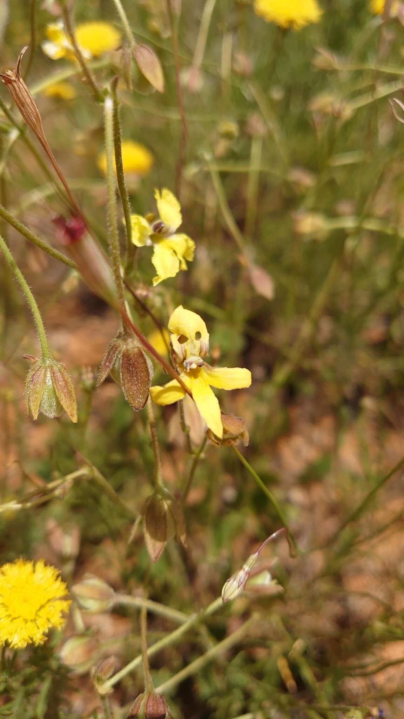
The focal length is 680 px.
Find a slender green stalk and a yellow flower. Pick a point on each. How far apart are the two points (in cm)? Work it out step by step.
Slender green stalk: pixel (112, 199), depth ~ 7.6 cm
Yellow flower: pixel (197, 369), depth ~ 9.1 cm
Difference in the image plane ~ 2.1 cm
Depth difference = 9.1 - 7.6 = 1.5 cm
Distance = sqrt(difference in the image plane**2 + depth difference**2) = sqrt(2.1**2 + 1.5**2) = 2.6 cm
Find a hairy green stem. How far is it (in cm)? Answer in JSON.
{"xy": [269, 496], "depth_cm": 9.8}
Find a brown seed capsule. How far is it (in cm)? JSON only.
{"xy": [128, 369], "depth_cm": 8.4}
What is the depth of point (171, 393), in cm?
8.5
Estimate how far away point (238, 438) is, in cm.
8.8
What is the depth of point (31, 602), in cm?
9.5
